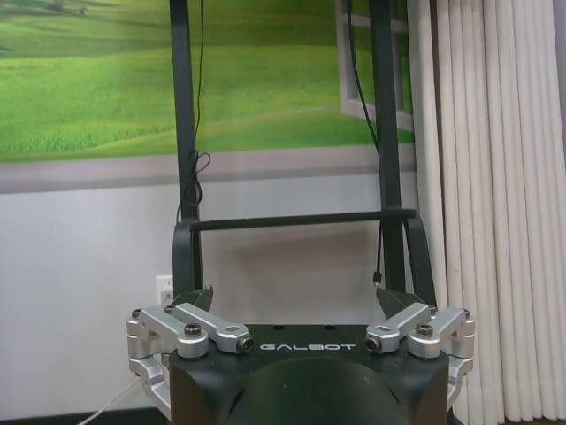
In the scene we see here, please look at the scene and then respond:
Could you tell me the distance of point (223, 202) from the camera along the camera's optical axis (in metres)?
0.986

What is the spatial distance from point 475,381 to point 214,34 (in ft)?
3.821

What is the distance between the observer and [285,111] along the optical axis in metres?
0.990

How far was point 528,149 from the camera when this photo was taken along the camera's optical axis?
0.877 m

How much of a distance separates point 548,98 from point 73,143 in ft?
4.181

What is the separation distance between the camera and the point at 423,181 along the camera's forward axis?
3.012 ft

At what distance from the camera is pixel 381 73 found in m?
0.889

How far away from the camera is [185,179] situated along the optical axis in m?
0.838

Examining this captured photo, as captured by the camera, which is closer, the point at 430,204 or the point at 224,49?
the point at 430,204

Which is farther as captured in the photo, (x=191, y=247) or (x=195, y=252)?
(x=195, y=252)

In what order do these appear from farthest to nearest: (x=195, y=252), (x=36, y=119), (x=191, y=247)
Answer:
(x=36, y=119), (x=195, y=252), (x=191, y=247)

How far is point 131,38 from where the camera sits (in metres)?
0.962

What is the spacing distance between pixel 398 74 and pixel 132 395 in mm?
1199

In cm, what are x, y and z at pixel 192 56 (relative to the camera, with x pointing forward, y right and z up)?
(97.0, -24.5, 45.0)

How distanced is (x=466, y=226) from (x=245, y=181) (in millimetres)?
597

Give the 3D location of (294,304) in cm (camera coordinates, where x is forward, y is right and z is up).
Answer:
(100.1, 4.6, -25.6)

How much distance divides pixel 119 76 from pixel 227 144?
35.6 cm

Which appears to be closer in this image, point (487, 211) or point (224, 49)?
point (487, 211)

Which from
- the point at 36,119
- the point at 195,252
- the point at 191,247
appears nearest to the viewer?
the point at 191,247

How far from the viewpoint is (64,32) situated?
3.117 feet

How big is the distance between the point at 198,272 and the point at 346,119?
594 mm

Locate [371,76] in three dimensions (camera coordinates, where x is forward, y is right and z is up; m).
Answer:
(1.001, 0.270, 0.405)

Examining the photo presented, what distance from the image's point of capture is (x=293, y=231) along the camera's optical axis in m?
0.998
